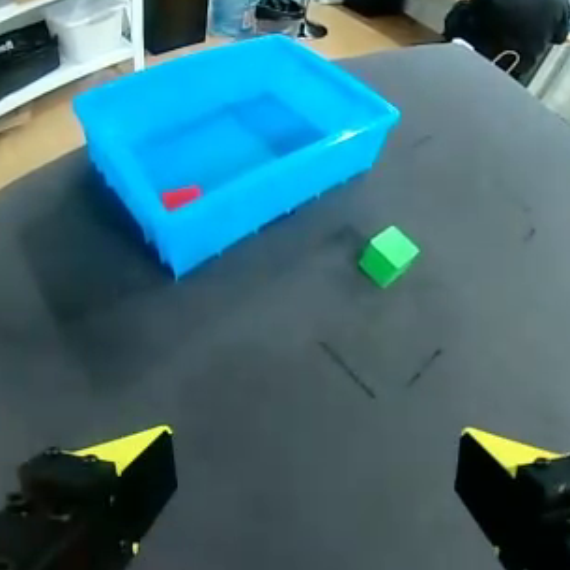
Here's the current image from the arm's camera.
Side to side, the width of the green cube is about 4 cm.
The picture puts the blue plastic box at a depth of 36 cm.
